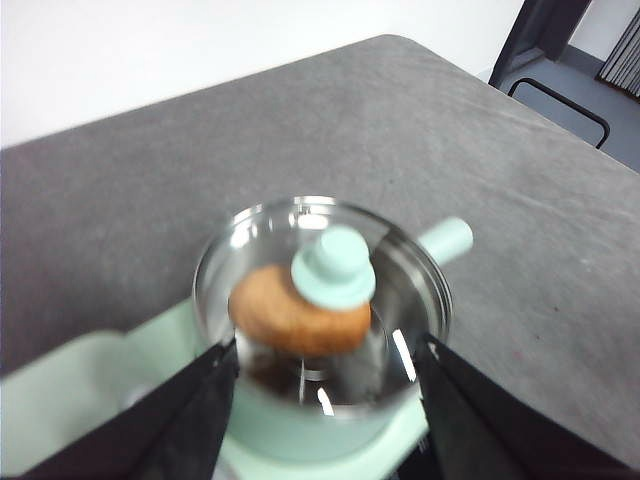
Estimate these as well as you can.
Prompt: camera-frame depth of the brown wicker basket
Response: This image doesn't seem to have a brown wicker basket in it.

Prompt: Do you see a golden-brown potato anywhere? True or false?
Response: true

